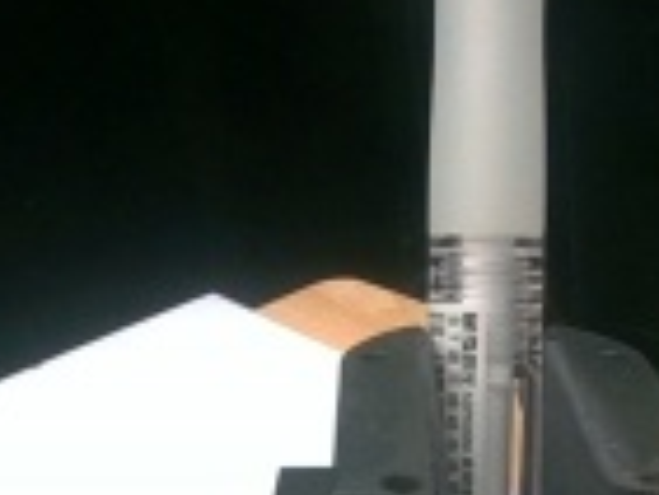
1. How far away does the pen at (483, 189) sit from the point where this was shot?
From where the picture was taken, the pen at (483, 189) is about 8.8 cm away.
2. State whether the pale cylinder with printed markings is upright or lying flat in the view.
It appears upright in the view.
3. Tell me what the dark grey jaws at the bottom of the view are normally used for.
They are used for gripping and holding objects.
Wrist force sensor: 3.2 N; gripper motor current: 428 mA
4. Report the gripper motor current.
428 mA
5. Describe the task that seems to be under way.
A gripper seems to be holding or picking up a pale, pen-like cylinder with printed markings.
